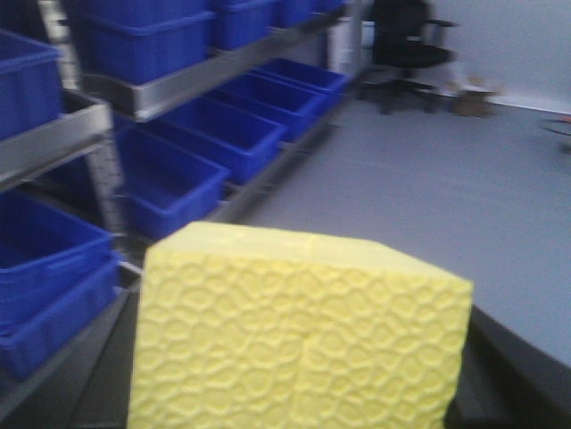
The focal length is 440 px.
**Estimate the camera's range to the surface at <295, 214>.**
211.6 centimeters

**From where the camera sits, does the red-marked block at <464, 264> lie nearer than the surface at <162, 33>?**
No red-marked block in this image

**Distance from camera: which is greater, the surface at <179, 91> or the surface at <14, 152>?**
The surface at <179, 91>

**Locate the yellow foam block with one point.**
<294, 340>

